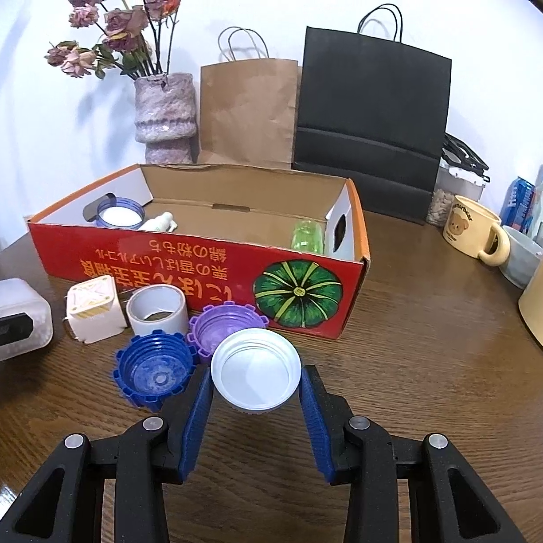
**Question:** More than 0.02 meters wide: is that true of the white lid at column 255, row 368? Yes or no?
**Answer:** Yes

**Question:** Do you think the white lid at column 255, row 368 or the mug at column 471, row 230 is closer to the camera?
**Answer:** The white lid

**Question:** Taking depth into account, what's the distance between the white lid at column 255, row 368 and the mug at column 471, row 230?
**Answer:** 0.414 meters

